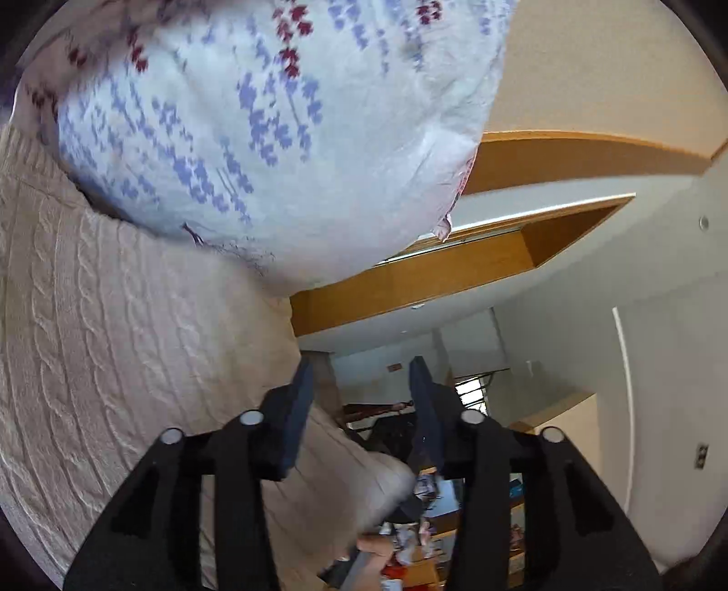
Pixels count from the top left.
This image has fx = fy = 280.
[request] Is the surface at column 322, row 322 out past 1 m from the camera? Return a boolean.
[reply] true
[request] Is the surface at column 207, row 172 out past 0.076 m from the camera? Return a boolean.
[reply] true
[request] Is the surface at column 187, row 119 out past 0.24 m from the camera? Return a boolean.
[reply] false
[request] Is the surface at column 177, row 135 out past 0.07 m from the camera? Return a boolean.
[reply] true
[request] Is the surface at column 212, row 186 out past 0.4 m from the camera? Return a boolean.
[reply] false
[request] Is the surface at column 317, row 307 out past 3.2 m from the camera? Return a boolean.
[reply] false
